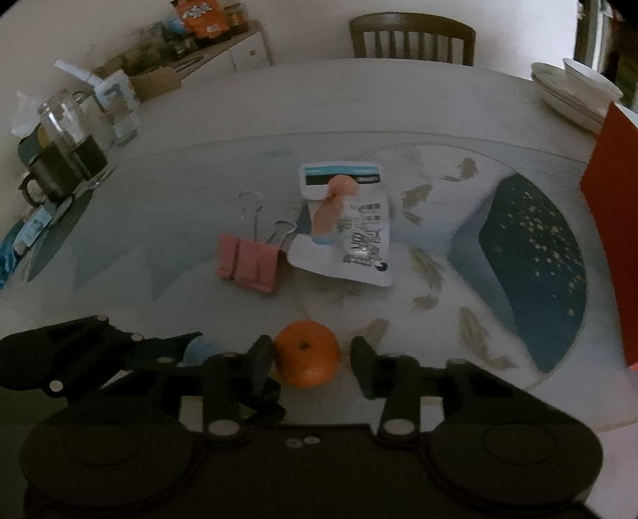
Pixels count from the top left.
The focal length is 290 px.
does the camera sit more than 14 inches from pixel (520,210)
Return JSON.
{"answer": false}
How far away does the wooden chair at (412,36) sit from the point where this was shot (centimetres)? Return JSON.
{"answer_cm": 78.7}
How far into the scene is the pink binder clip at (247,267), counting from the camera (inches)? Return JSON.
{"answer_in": 8.0}
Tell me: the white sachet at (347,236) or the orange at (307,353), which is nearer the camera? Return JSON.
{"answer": "orange"}
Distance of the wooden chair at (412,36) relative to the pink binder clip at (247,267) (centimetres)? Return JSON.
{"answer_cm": 112.3}
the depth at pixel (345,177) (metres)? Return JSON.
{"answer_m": 0.234}
